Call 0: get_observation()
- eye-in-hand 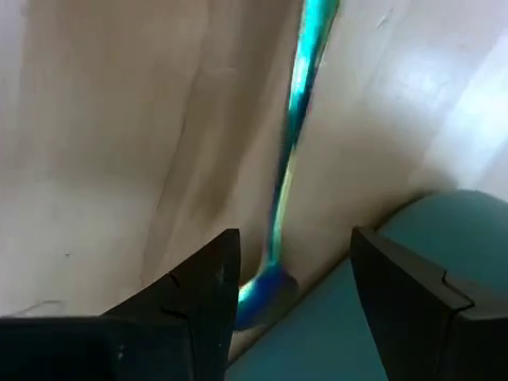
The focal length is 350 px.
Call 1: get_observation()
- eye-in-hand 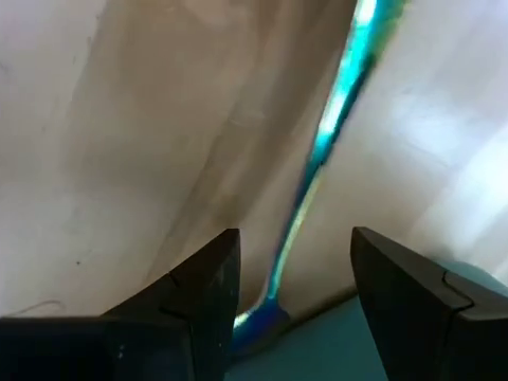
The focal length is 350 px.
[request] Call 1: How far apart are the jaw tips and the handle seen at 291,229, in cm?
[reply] 2.3cm
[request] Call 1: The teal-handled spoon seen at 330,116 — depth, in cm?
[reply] 11.0cm
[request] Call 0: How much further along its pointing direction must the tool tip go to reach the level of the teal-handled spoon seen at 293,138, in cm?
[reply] 1.6cm
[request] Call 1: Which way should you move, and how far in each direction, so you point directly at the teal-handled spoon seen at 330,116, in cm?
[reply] right by 0.9cm / up by 3.9cm
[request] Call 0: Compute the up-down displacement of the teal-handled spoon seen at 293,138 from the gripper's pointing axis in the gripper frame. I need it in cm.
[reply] up by 3.1cm
